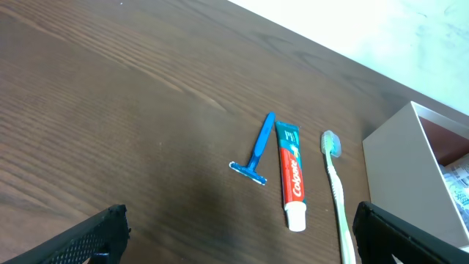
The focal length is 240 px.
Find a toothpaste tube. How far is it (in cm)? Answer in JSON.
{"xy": [287, 130], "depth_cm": 31.6}
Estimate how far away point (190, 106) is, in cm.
30.0
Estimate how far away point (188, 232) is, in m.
0.21
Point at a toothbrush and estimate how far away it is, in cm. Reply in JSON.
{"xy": [331, 149], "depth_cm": 32.4}
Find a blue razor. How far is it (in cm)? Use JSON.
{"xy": [246, 171], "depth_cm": 26.1}
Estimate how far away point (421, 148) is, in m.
0.26
